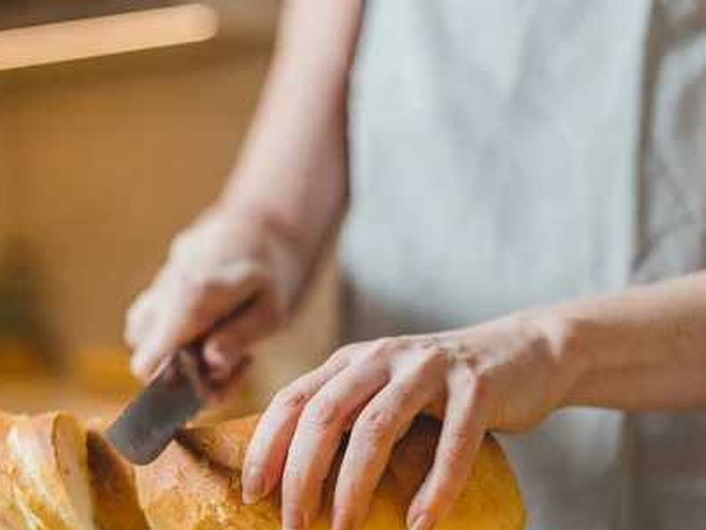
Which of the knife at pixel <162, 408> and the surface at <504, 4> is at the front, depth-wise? the knife at pixel <162, 408>
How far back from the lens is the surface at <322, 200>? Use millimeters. 1244 mm
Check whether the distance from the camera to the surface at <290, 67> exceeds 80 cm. yes
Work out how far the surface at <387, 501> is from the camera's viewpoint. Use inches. 34.7 in
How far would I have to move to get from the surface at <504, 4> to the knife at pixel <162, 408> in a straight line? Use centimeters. 38.5 cm
